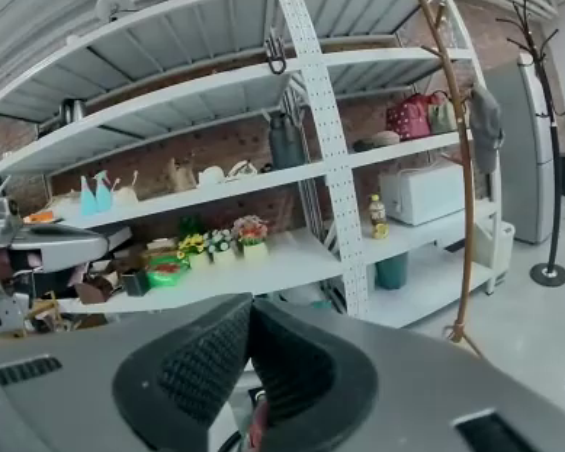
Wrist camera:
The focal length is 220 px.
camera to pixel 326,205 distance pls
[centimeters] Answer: 151.6 centimeters.
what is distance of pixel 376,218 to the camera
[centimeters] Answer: 99.7 centimeters.
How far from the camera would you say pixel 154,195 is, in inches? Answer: 54.3 inches.
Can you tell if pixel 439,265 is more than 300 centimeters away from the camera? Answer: No.
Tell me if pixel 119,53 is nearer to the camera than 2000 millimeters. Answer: Yes.
